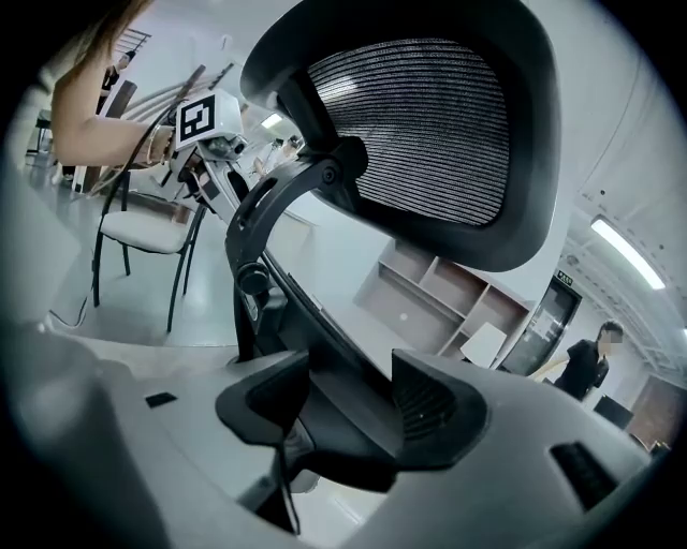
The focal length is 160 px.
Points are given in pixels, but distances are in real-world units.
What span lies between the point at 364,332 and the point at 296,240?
1004mm

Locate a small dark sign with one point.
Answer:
(565, 280)

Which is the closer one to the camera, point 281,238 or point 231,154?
point 231,154

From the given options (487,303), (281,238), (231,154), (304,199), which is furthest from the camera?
(304,199)

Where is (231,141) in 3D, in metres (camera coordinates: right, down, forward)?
(-0.167, -0.191, 0.164)

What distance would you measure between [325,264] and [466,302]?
1.15m

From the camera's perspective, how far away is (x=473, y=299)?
2.399ft

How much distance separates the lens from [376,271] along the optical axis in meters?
1.11

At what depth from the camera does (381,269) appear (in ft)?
3.67

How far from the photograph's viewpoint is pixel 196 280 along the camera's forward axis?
882mm

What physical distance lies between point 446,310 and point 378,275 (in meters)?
0.50

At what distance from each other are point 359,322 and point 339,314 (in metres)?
0.12

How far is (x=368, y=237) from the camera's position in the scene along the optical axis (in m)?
1.28

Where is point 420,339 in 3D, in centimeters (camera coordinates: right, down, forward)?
(44.4, 40.4, 90.7)

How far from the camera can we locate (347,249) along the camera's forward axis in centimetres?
137.8

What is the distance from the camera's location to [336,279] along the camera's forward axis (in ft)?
4.56

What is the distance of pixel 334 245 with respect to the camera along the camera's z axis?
1.47 meters

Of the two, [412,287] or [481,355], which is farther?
[412,287]
